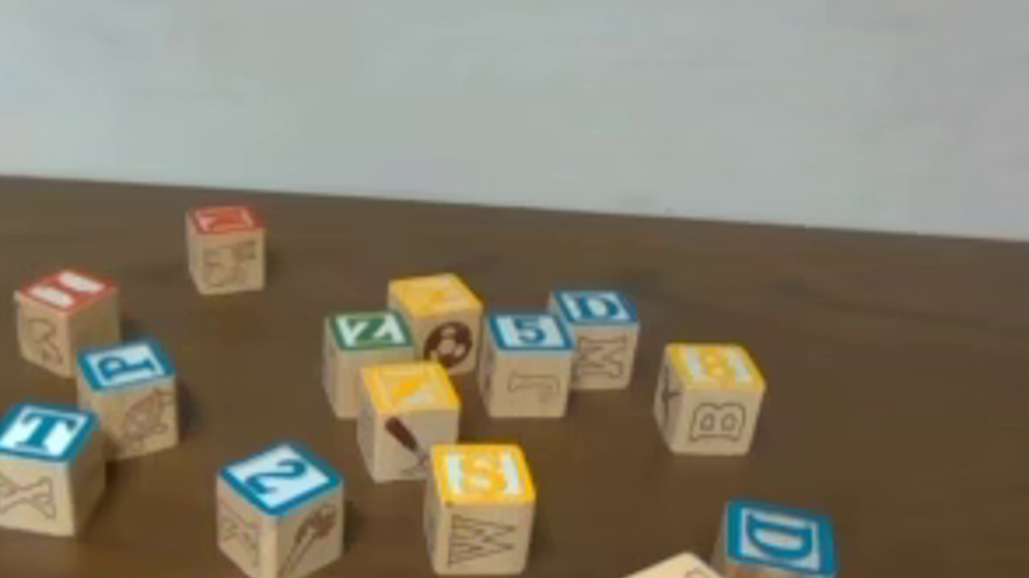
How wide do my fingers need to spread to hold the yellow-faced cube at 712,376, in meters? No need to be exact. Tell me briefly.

I'd estimate 0.04 m.

